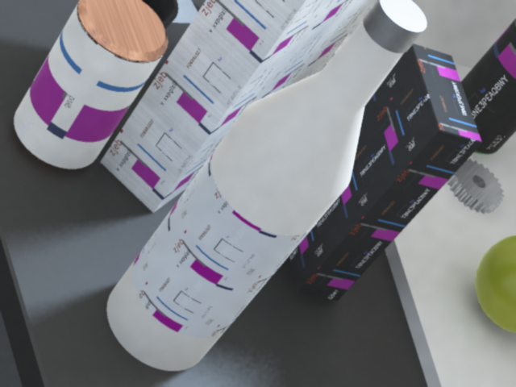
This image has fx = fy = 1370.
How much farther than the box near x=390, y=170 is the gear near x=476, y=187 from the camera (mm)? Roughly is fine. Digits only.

236

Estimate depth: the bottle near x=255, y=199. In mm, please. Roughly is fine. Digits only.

794

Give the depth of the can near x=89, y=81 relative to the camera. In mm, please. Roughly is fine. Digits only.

912

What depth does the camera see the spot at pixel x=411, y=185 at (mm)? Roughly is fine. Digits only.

940

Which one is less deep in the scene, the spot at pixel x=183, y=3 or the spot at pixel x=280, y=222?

spot at pixel x=280, y=222

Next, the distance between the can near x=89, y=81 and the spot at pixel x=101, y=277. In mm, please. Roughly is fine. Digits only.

133

